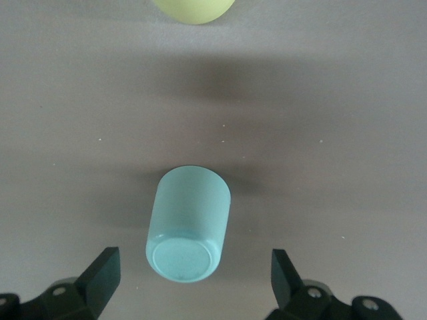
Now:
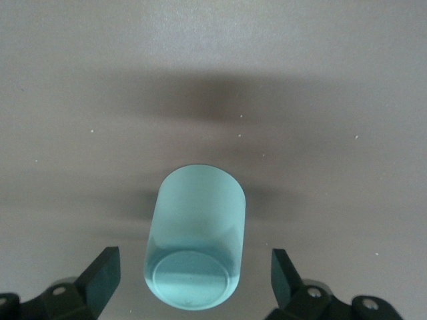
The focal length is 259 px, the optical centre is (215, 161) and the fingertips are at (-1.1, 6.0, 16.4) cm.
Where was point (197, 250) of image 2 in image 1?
[187, 237]
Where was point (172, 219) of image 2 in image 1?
[167, 213]
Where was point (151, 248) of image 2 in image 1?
[150, 235]
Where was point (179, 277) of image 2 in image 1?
[173, 257]
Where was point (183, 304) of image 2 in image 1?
[177, 278]
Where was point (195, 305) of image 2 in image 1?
[187, 278]
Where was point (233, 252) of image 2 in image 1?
[216, 238]
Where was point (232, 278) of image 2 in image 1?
[215, 258]
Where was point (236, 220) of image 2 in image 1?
[221, 213]
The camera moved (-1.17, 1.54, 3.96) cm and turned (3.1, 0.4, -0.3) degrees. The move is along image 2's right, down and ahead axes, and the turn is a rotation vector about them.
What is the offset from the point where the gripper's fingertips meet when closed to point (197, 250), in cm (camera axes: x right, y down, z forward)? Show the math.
Match in image 1: (187, 237)
Lens distortion: small
Without the rotation = (187, 237) rotated by (-3.1, -0.4, 0.3) degrees = (184, 252)
Disparity in x = 184 - 197 = -13 px
Pixels from centre = 184 - 215 = -31 px
Depth = (focal length * move right - pixels from centre * move ahead) / disparity = (259 * (-1.17) - (-31) * 3.96) / (-13) = (-303.03 - (-122.76)) / (-13) = -180.27 / (-13) = 13.9 cm
Right of the camera = (x - centre x) * depth / focal length = (197 - 215) * 13.9 / 259 = -1.0 cm
Down from the camera = (y - centre y) * depth / focal length = (250 - 161) * 13.9 / 259 = 4.8 cm
From the fingertips = (right, down, depth) - fingertips = (-1.0, 4.8, 13.9) - (-1.1, 6.0, 16.4) = (0.1, -1.2, -2.5) cm
If I closed now, would that point be between the fingertips? maybe
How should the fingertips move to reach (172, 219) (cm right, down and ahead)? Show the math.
Match in image 1: (167, 213)
Lens distortion: small
Without the rotation = (167, 213) rotated by (-3.1, -0.4, 0.3) degrees = (164, 228)
Disparity in y = 228 - 219 = 9 px, too small to triangulate
Depth ≈ 15.9 cm
Right of the camera = (x - centre x) * depth / focal length = (172 - 215) * 15.9 / 259 = -2.6 cm
Down from the camera = (y - centre y) * depth / focal length = (219 - 161) * 15.9 / 259 = 3.6 cm
From the fingertips = (right, down, depth) - fingertips = (-2.6, 3.6, 15.9) - (-1.1, 6.0, 16.4) = (-1.5, -2.4, -0.5) cm
If I closed now, would that point be between the fingertips? no
